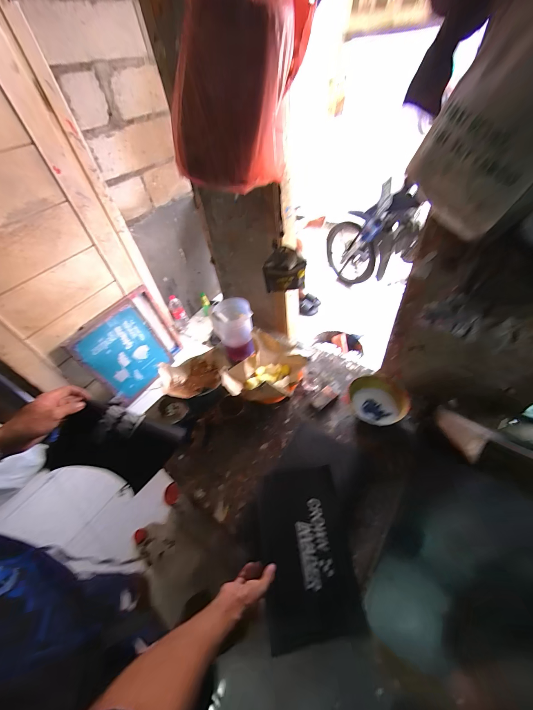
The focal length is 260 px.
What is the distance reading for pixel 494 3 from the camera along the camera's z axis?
36.4 centimetres

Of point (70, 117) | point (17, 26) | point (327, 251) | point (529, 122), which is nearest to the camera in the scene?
point (529, 122)

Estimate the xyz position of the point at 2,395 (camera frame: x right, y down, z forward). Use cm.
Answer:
(-144.0, 22.2, 143.1)

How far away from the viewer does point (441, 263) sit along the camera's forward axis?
2.071 ft

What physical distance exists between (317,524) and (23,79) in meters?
2.03

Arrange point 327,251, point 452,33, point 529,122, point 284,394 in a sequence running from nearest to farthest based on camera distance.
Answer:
point 529,122, point 452,33, point 284,394, point 327,251

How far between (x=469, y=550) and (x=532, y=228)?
1329mm

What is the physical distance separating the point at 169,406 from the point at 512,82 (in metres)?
1.04

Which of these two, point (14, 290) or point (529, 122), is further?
point (14, 290)

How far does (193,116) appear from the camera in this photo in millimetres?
518

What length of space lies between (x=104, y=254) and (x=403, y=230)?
6.562 feet

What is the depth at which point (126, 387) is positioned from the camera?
1805mm

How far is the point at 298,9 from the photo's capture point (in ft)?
1.48

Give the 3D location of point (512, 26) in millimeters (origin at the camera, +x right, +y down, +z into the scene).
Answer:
(325, -433, 346)

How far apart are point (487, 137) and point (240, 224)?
719mm

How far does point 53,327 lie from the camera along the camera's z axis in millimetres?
1458

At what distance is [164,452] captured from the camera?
0.58m

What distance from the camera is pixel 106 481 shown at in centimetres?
154.5

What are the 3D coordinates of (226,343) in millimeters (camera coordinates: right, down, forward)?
(-158, -46, 1039)

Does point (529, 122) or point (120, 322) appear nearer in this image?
point (529, 122)

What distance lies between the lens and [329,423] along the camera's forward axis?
2.757ft

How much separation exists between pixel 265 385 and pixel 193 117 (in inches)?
25.77

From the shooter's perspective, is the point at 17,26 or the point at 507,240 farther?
the point at 17,26
